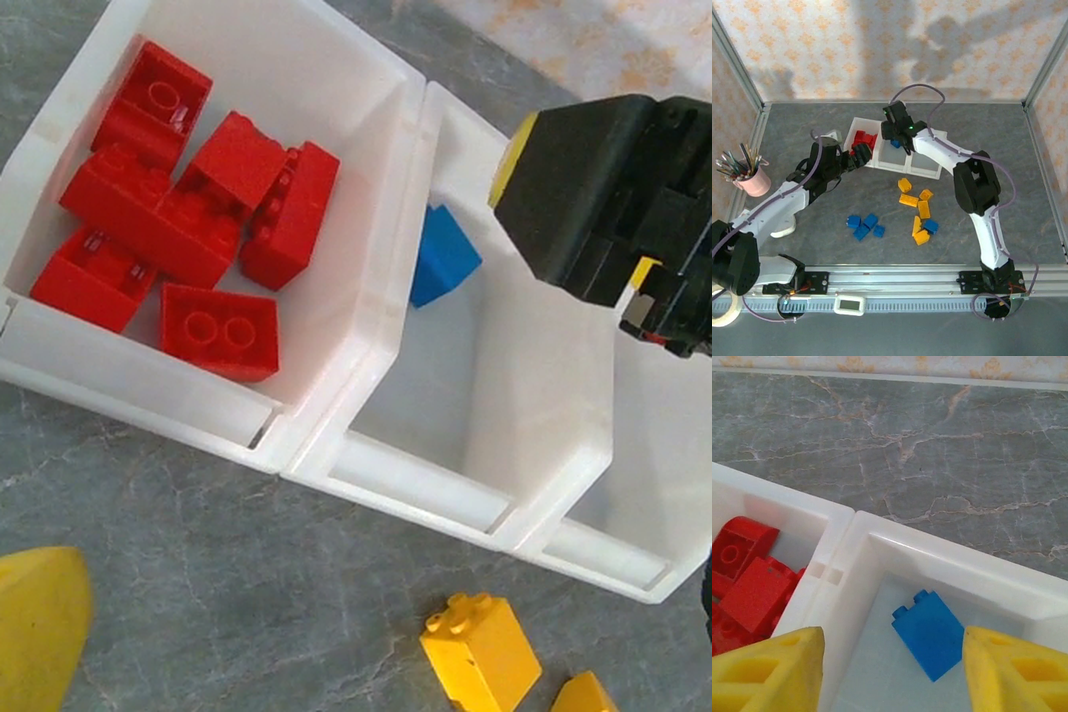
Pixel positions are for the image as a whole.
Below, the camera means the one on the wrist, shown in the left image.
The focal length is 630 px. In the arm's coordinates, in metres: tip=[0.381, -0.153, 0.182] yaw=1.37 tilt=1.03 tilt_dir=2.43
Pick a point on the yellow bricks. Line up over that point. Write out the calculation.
Yellow bricks: pixel (480, 653)
Spot straight below the gripper: (100, 593)
Error right in the image ≈ 0.149 m
Error up in the image ≈ -0.024 m
Image right, in the arm's axes = (cos(yaw), sin(yaw)) = (cos(1.37), sin(1.37)) = (0.199, 0.980)
Image up, in the arm's axes = (-sin(yaw), cos(yaw)) = (-0.980, 0.199)
Move = error right × image right + error up × image up = 0.149 × (0.199, 0.980) + (-0.024) × (-0.980, 0.199) = (0.053, 0.141) m
Goal = tip + move = (0.381, -0.153) + (0.053, 0.141) = (0.434, -0.012) m
Distance to move = √(0.053² + 0.141²) = 0.151 m
Lined up to begin with (within 0.02 m)? 0.151 ≥ 0.02, so no
